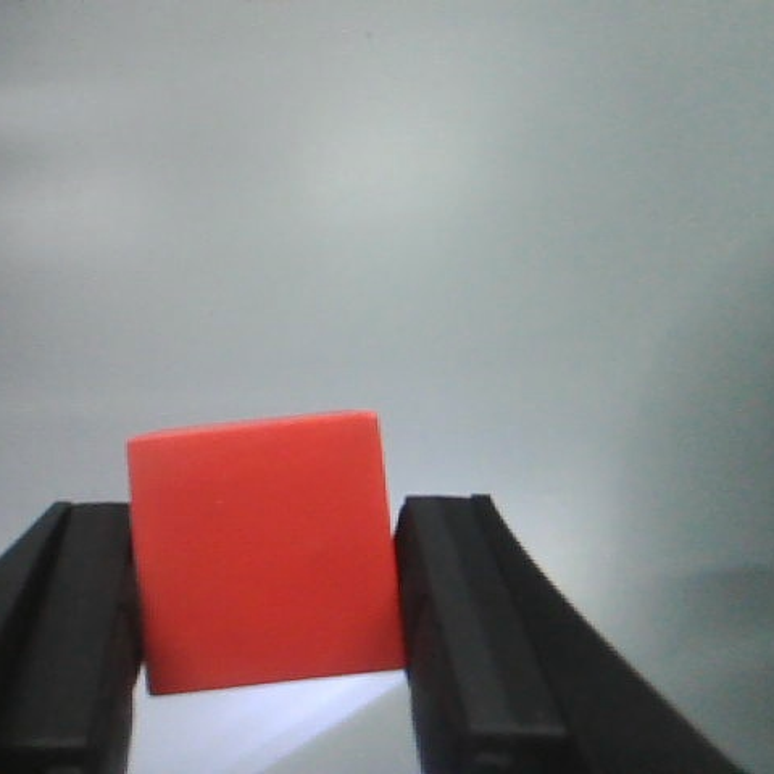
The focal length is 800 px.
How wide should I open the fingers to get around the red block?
Probably around 35 millimetres.
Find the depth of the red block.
Approximately 109 millimetres.
